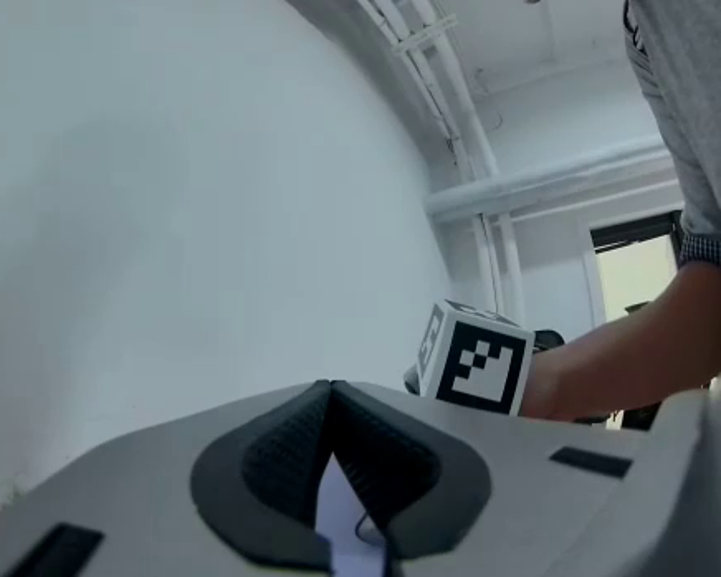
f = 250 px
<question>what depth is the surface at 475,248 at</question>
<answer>199.9 cm</answer>
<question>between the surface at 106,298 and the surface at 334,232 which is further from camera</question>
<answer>The surface at 334,232</answer>
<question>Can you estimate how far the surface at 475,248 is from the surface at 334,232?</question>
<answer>158.6 cm</answer>
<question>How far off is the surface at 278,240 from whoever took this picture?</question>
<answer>59.8 cm</answer>
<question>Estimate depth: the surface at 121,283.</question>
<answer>28.7 cm</answer>
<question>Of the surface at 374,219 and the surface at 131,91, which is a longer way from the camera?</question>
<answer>The surface at 374,219</answer>
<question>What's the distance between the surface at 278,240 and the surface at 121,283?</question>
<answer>37.2 cm</answer>
